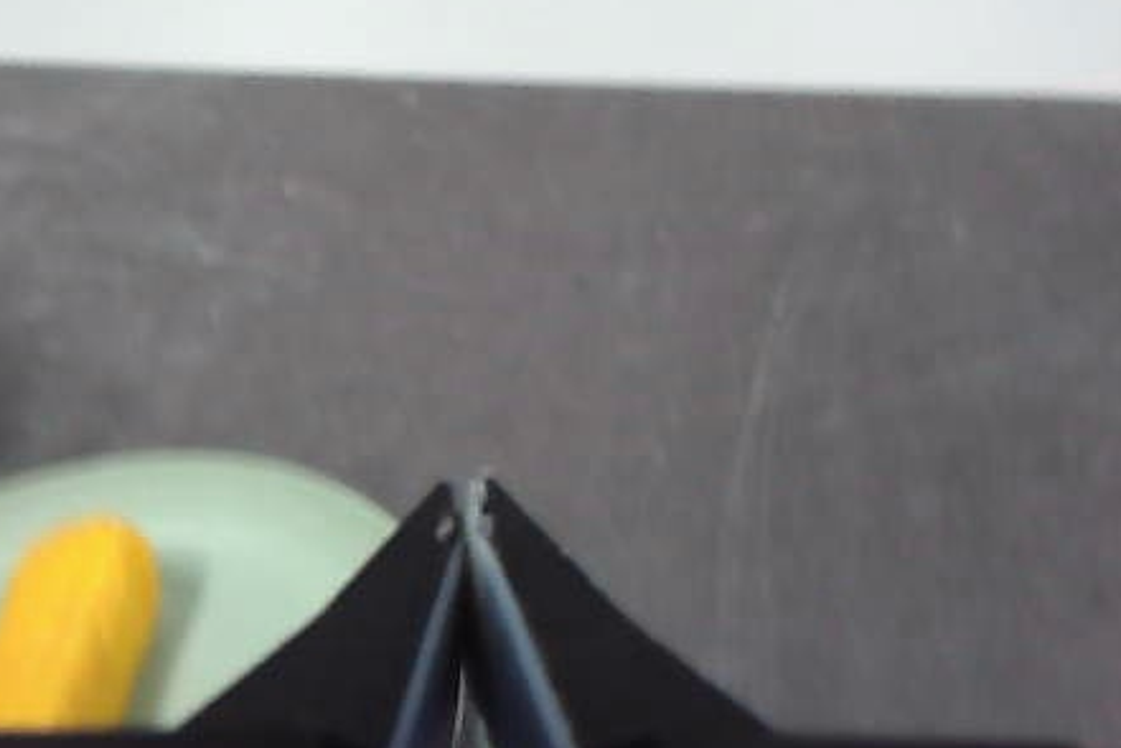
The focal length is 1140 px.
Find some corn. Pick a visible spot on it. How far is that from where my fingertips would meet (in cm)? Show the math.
Where the fingertips would meet: pixel (466, 510), depth ≈ 13.4 cm
Corn: pixel (72, 634), depth ≈ 30.6 cm
Forward = object depth - fingertip depth = 30.6 - 13.4 = 17.2 cm
Right of the fingertips ≈ -10.5 cm
Down from the fingertips ≈ 6.6 cm
Straight-line distance = √(forward² + right² + down²) = √(17.2² + (-10.5)² + 6.6²) = 21.2 cm
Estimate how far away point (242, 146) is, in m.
0.70
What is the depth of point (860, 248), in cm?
56.4
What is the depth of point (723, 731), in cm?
7.9
